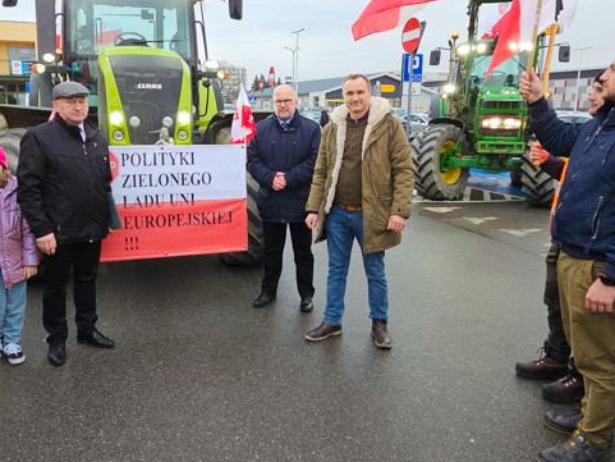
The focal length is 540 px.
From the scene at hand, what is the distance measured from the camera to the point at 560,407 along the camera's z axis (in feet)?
11.2

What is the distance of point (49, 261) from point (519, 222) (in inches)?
282

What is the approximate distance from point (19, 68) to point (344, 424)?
3889 centimetres

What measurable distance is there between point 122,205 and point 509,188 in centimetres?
918

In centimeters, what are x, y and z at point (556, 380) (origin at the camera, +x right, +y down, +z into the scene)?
(160, 96, 370)

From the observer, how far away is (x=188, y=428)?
3024 mm

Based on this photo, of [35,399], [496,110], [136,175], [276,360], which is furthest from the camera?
[496,110]

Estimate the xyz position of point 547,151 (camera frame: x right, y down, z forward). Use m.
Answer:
(1.48, -0.50, 3.46)

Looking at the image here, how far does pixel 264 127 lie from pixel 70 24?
2.86 m

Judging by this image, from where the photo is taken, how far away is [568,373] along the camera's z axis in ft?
11.8

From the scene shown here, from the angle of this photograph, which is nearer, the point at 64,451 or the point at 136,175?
the point at 64,451

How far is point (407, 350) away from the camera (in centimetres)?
411

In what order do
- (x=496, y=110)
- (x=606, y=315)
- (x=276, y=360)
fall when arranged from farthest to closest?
1. (x=496, y=110)
2. (x=276, y=360)
3. (x=606, y=315)

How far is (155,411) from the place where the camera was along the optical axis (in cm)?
317

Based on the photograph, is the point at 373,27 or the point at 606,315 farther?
the point at 373,27

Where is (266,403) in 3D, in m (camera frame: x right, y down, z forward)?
(-0.25, 1.02, 3.30)

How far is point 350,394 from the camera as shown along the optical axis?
135 inches

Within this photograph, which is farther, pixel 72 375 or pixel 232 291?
pixel 232 291

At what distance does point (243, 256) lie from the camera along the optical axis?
5501mm

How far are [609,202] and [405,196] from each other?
1.45 metres

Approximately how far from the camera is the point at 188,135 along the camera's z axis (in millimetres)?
5499

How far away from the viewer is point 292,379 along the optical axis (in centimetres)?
360

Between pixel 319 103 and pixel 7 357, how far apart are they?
63.4 metres
